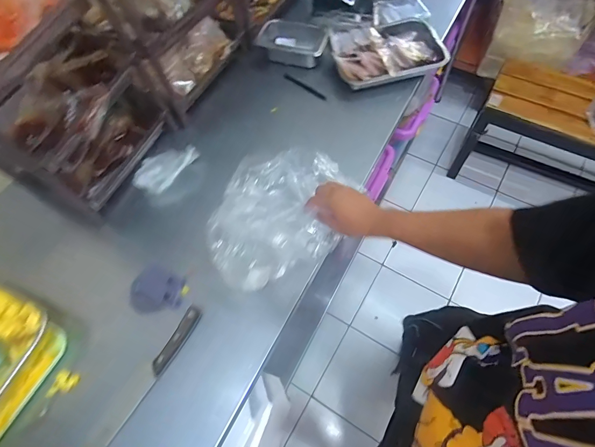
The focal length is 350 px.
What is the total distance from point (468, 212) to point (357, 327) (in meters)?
0.999

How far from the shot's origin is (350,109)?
2.587ft

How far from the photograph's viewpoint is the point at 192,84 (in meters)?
0.798

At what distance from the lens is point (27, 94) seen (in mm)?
612

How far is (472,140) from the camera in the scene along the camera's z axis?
5.095 ft

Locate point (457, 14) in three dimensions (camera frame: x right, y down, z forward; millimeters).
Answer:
(677, -882, 1480)

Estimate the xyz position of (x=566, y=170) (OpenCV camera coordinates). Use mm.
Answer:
(1137, -224, 1480)

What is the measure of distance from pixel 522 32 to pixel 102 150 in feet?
4.963

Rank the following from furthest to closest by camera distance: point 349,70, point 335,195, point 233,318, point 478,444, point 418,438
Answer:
point 233,318
point 349,70
point 335,195
point 418,438
point 478,444

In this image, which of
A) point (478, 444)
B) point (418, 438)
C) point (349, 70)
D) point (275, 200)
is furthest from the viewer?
point (349, 70)

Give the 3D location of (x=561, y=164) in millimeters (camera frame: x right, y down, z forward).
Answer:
(1137, -253, 1504)

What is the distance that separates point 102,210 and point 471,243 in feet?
2.218

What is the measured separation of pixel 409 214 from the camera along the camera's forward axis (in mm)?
504

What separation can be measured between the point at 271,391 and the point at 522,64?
1481 mm

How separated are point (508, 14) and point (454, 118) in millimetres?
492

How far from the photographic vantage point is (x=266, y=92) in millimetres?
852

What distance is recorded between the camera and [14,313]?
0.562 m

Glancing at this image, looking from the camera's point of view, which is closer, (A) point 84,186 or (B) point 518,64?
(A) point 84,186

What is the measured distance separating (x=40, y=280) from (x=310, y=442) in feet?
3.157

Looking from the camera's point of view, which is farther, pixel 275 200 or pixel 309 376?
pixel 309 376

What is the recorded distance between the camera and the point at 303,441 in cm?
118.7

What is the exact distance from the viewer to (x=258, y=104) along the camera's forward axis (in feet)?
2.801

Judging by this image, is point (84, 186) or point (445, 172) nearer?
point (84, 186)
